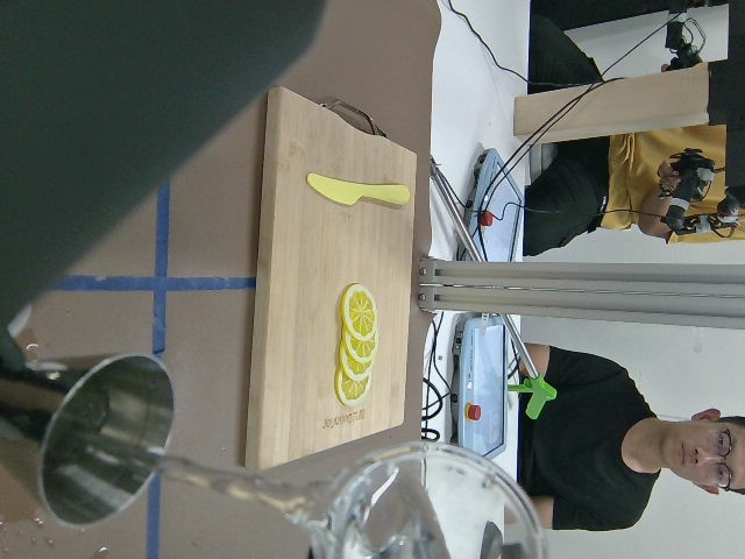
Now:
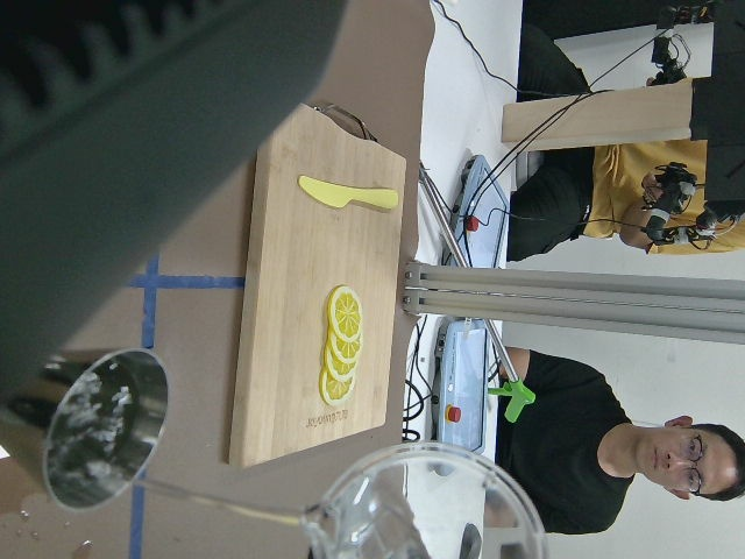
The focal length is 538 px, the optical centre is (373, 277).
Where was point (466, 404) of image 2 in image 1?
[486, 402]
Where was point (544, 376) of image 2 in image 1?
[565, 372]
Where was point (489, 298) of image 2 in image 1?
[506, 293]
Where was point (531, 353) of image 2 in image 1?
[551, 349]
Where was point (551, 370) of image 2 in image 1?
[572, 366]
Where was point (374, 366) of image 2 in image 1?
[390, 364]
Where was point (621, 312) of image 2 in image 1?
[642, 302]
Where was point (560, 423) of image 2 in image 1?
[583, 418]
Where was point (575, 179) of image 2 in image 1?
[590, 170]
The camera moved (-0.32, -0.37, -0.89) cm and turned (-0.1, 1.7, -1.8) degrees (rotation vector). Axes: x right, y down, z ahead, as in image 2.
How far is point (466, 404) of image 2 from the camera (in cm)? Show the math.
In image 1: (486, 402)
Lens distortion: small
With the camera's turn undone = (486, 402) rotated by (0.1, -1.7, 1.8) degrees = (465, 404)
Disparity in x = 465 - 466 = -1 px, too small to triangulate
Depth by eye ≈ 111.0 cm
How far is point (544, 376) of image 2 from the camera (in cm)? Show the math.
In image 1: (565, 372)
Lens distortion: small
With the camera's turn undone = (565, 372) rotated by (0.1, -1.7, 1.8) degrees = (544, 376)
Disparity in x = 544 - 544 = 0 px, too small to triangulate
Depth by eye ≈ 148.6 cm
